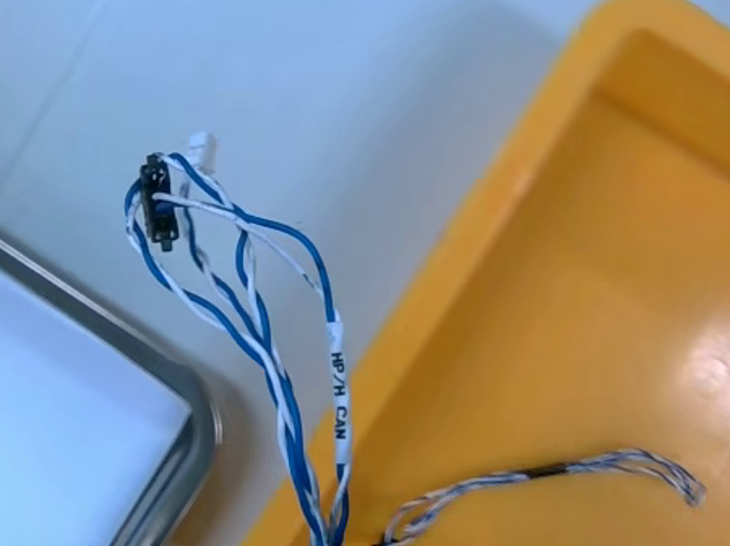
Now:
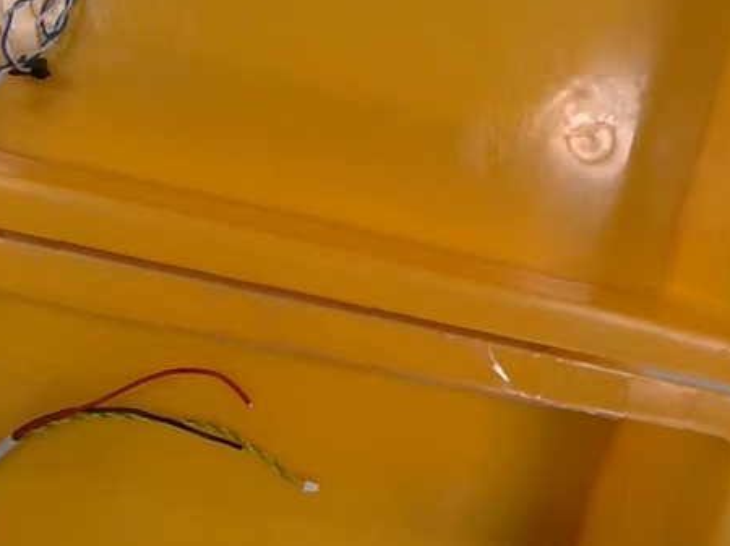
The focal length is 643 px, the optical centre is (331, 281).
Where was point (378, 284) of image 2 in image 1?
out of view
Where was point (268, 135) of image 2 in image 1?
out of view
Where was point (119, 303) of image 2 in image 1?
out of view
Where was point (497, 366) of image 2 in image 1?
out of view
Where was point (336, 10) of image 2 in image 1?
out of view
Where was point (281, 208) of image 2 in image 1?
out of view
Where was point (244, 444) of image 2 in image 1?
out of view
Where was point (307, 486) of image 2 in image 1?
out of view
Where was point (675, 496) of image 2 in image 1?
out of view
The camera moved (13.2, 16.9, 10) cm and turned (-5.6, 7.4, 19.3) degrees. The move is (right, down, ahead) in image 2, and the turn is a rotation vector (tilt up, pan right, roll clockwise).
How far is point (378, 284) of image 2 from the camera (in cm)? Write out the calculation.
Same point in image 1: out of view, so can't triangulate
Depth ≈ 18.8 cm
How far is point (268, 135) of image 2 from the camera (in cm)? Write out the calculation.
Same point in image 1: out of view, so can't triangulate
Depth ≈ 24.1 cm
